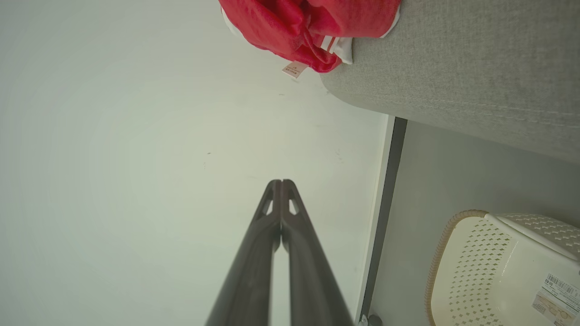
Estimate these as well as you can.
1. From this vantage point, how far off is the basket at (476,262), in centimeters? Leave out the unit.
41.3
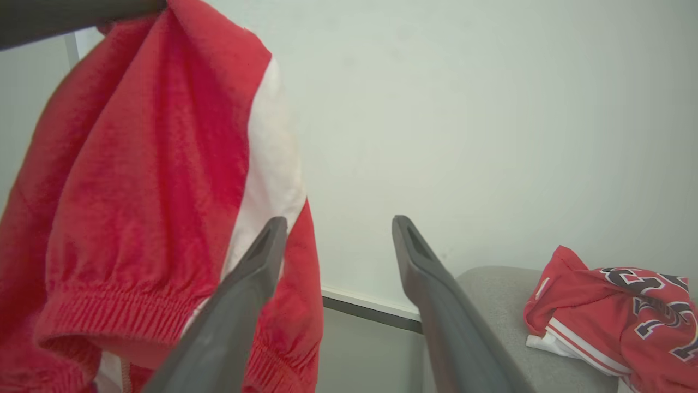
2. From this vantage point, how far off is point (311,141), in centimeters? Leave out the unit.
63.3
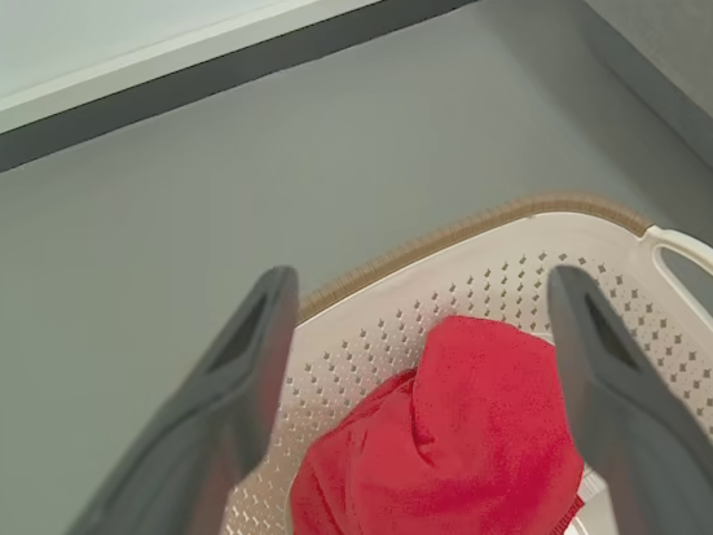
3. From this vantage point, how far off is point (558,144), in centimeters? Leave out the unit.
56.3
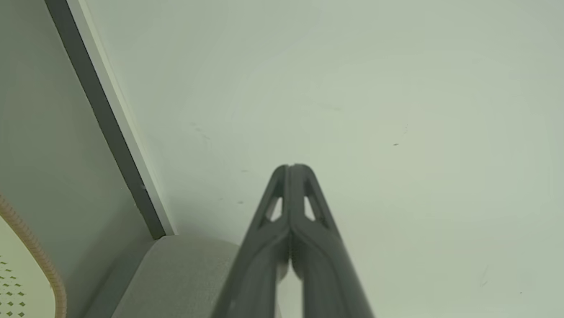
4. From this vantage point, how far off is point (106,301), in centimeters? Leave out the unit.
60.7
